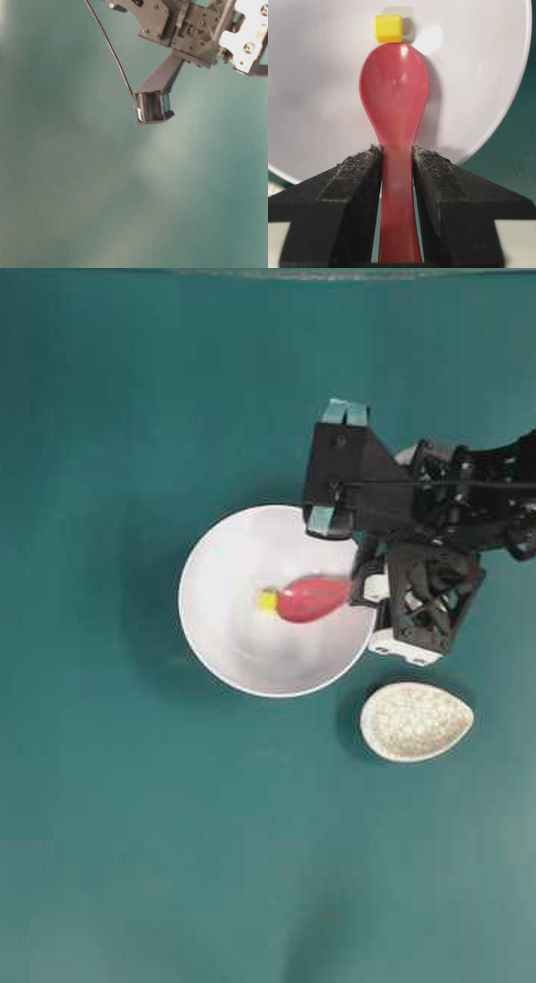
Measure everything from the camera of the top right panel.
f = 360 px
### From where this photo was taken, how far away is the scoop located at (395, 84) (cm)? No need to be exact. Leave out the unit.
19

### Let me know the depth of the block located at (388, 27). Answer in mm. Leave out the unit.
194

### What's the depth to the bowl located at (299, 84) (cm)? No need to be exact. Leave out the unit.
20

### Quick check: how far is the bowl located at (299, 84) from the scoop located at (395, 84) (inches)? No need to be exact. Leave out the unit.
2

